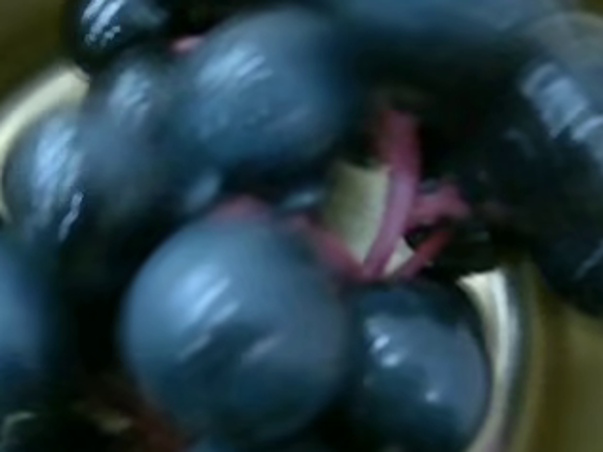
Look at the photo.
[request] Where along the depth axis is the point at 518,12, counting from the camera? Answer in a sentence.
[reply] From the viewpoint of this photo, the point at 518,12 is 7.7 cm away.
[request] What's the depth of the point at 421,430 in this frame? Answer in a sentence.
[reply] Measured from the camera, the point at 421,430 is 8.2 cm away.
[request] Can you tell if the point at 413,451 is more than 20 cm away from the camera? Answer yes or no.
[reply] no
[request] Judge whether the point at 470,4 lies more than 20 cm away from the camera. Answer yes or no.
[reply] no
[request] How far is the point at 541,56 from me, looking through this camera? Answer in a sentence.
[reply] The point at 541,56 sits 7.9 cm from the camera.
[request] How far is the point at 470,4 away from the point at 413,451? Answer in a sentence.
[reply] The vector from the point at 470,4 to the point at 413,451 has a length of 4.8 cm.
